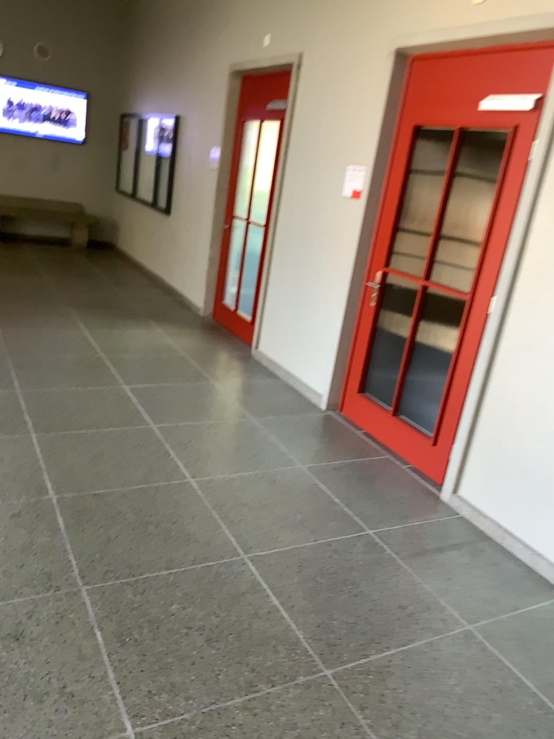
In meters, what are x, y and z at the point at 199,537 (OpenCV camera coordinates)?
(-0.34, 0.78, 2.72)

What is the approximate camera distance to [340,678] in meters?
2.08

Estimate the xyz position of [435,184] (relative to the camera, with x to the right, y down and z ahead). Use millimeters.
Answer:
(990, -1094, 3801)

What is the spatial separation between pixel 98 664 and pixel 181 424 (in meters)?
1.90

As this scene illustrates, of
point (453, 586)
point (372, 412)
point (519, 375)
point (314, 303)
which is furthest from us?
point (314, 303)

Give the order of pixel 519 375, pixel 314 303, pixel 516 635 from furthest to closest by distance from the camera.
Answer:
1. pixel 314 303
2. pixel 519 375
3. pixel 516 635

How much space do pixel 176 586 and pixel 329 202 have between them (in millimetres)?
3037

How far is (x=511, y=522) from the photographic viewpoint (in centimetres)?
307

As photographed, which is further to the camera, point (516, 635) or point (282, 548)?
point (282, 548)

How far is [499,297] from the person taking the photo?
10.3ft

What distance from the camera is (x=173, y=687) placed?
1.95 meters

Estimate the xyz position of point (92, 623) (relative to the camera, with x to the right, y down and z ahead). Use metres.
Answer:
(-0.64, 0.91, 2.13)

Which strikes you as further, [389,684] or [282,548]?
[282,548]

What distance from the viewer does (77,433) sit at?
3.46 m

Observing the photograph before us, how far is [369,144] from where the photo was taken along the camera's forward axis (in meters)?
4.00

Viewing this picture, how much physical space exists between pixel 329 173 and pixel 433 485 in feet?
7.71

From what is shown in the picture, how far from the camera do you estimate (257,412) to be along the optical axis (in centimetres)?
415

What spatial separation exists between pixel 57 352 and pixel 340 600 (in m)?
3.05

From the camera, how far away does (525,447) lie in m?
3.02

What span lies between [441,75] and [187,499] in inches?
110

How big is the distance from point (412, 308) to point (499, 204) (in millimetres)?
830

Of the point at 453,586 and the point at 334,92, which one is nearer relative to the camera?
the point at 453,586

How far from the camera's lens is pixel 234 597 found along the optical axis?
7.79 feet
